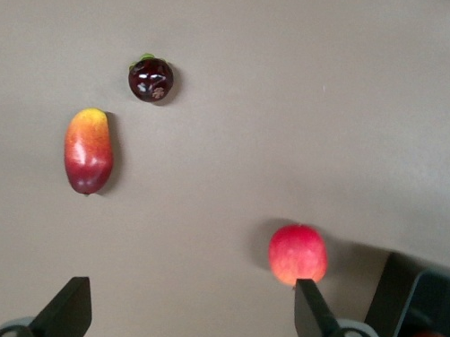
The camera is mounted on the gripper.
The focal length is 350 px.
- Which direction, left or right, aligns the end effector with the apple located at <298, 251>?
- Right
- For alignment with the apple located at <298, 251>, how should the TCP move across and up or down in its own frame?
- Right 11.1cm, down 6.4cm
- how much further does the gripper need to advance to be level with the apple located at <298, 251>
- 25.0cm
